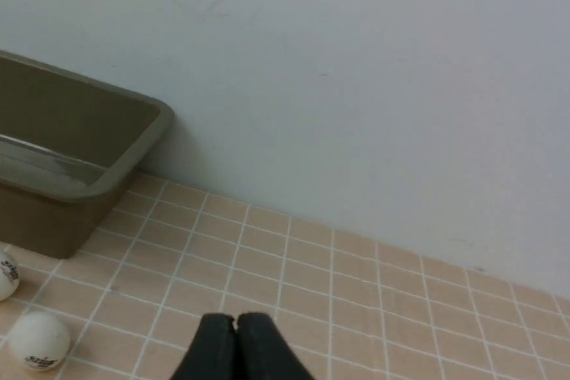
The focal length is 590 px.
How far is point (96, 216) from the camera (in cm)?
52.9
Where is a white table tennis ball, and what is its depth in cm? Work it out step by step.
Location: (38, 337)
Edges: (14, 324), (64, 356)
Apparent size = sqrt((64 - 14)^2 + (356 - 324)^2) = 59 px
Physical size ≈ 4.0 cm
Depth = focal length * physical size / apparent size = 590 * 4.0 / 59 = 40.0 cm
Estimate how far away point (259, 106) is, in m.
0.608
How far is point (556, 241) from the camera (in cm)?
60.7
